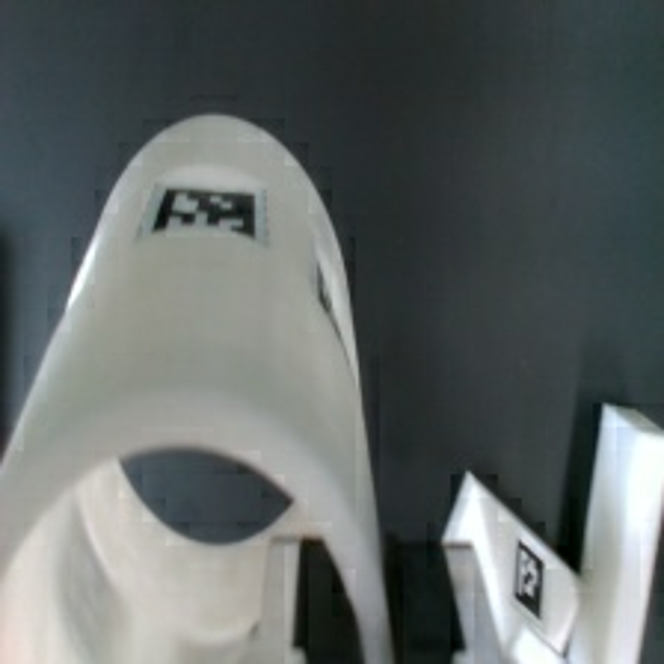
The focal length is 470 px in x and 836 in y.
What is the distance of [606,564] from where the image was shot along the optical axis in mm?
274

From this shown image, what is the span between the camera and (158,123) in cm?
24.0

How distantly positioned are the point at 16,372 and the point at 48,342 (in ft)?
0.063

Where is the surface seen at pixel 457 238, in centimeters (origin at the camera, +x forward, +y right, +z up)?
(26.3, 6.8, 2.8)

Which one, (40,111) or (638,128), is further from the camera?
(638,128)

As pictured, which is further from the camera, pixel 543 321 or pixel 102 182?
pixel 543 321

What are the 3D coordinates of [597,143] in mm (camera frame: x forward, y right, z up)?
(266, 147, 58)

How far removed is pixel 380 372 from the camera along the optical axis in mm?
267

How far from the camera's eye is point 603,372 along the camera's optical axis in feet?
0.925

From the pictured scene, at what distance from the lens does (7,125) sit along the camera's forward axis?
0.761ft

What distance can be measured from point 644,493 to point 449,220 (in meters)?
0.137

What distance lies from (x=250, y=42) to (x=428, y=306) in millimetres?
125

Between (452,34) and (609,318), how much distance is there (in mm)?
134

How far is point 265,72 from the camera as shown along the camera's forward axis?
0.243m

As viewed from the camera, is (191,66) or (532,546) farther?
(532,546)

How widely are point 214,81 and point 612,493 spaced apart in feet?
0.842

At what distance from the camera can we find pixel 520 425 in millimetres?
280

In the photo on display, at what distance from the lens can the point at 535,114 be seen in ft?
0.855

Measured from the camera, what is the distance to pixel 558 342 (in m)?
0.277

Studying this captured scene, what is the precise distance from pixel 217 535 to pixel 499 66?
214 mm

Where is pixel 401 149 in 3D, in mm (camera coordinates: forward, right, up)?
(255, 35, 54)
